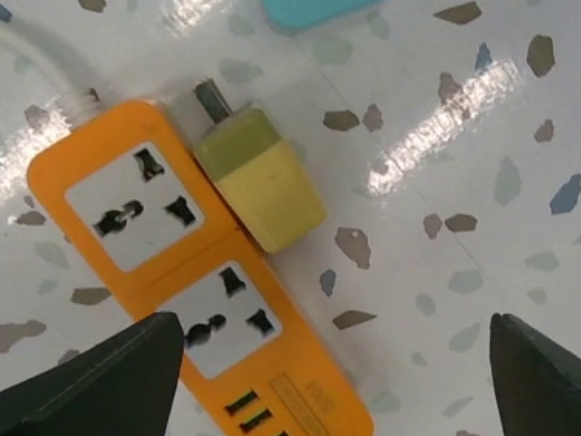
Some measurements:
Quick one: depth of pixel (468, 187) in m? Number only. Answer: 0.245
So is pixel (388, 203) further from the camera than 0.6 meters, would you say? Yes or no? Answer: No.
What's the camera depth reading for pixel (354, 336) in m? Number only. Answer: 0.260
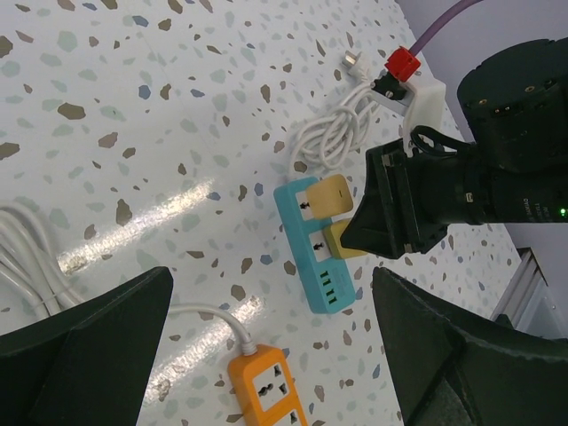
Quick one: depth of pixel (304, 29) in m? Number only. Answer: 0.497
So is pixel (318, 414) further from the camera than 0.2 meters, would you say? Yes or no? Answer: Yes.
What's the camera depth reading for pixel (495, 138) in m? Number only. Answer: 0.201
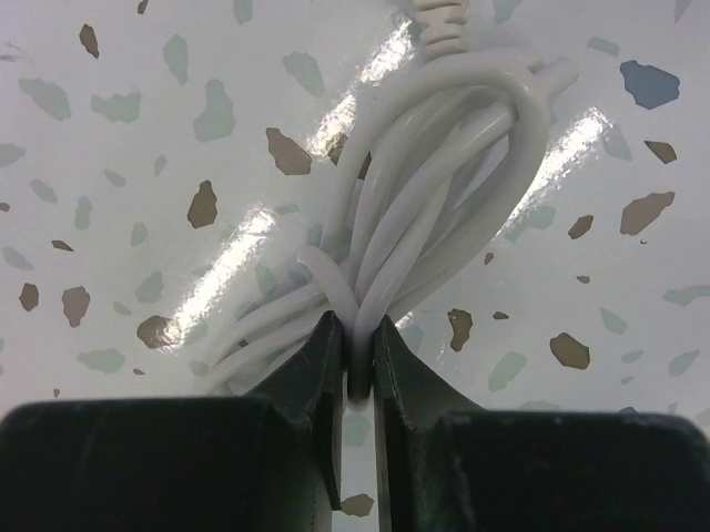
Quick one: depth of pixel (318, 275) in m? Number only. Answer: 0.157
So is pixel (190, 245) further from the camera than 0.3 meters, would you say? Yes or no? Answer: No.
What's the camera depth reading for pixel (367, 490) in m? Number only. Answer: 0.213
